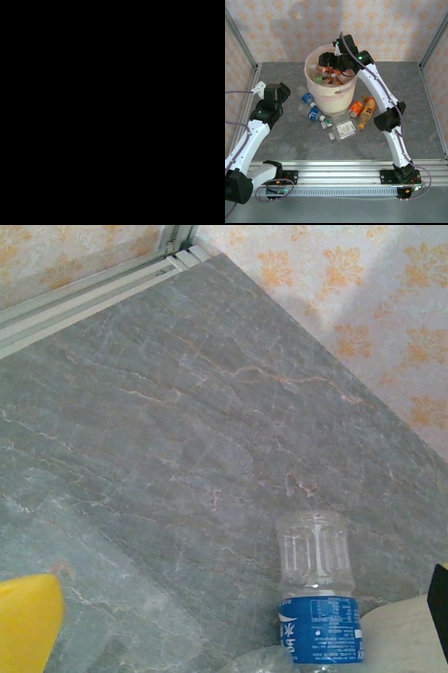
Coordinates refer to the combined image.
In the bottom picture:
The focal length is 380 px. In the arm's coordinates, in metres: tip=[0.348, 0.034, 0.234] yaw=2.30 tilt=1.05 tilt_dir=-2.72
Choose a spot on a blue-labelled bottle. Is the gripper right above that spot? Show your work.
Blue-labelled bottle: pixel (319, 598)
Spot straight below the gripper: (103, 633)
Error right in the image ≈ 0.149 m
Error up in the image ≈ 0.025 m
Image right, in the arm's axes = (cos(yaw), sin(yaw)) = (cos(2.30), sin(2.30)) = (-0.666, 0.746)
Image up, in the arm's axes = (-sin(yaw), cos(yaw)) = (-0.746, -0.666)
Move = error right × image right + error up × image up = 0.149 × (-0.666, 0.746) + 0.025 × (-0.746, -0.666) = (-0.118, 0.095) m
Goal = tip + move = (0.348, 0.034) + (-0.118, 0.095) = (0.230, 0.129) m
Length of the move = √((-0.118)² + 0.095²) = 0.151 m
Lined up (within 0.02 m)? 0.151 ≥ 0.02, so no
